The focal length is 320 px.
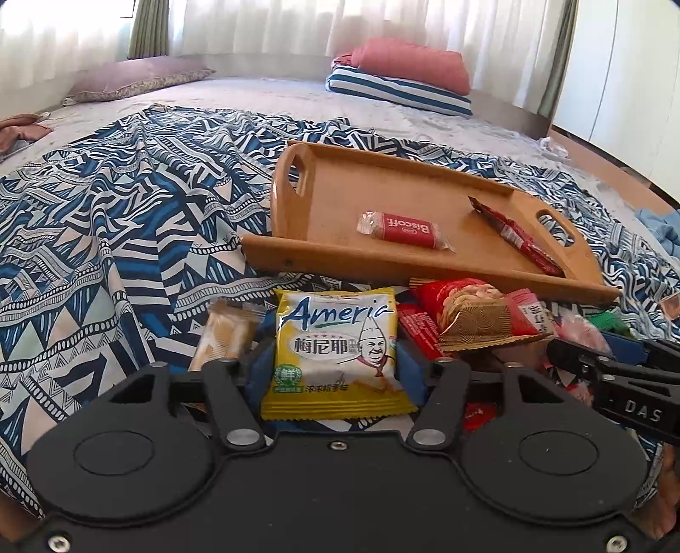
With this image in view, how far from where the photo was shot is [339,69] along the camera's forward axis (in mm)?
1161

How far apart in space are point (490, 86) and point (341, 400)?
1.878 meters

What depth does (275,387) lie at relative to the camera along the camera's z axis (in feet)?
0.438

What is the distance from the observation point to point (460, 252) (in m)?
0.276

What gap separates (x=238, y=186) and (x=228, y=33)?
1.591 m

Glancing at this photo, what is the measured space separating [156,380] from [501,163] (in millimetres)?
751

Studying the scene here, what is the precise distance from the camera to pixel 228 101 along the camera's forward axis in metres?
0.779

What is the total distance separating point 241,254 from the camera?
0.230 metres

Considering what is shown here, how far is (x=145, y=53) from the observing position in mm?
1116

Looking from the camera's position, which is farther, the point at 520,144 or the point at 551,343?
the point at 520,144

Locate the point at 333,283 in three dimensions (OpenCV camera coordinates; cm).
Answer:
(-0.3, 1.0, 21.2)

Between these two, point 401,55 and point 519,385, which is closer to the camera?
point 519,385

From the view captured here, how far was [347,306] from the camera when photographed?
157 millimetres

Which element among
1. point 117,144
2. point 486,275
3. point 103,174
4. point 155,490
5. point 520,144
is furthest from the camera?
point 520,144

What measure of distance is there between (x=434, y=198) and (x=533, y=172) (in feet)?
1.730

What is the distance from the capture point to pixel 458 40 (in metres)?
1.291

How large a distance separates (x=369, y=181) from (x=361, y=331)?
0.258m

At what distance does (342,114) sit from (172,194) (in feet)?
2.048

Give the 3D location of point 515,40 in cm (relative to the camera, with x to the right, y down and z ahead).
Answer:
(99.4, -127.4, 121.9)

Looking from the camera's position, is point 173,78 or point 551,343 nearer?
point 551,343

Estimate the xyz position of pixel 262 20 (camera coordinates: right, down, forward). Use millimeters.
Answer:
(-393, -1285, 1245)

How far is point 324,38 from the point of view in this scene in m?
1.326

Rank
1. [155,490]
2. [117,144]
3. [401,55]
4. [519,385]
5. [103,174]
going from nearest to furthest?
[155,490] → [519,385] → [103,174] → [117,144] → [401,55]
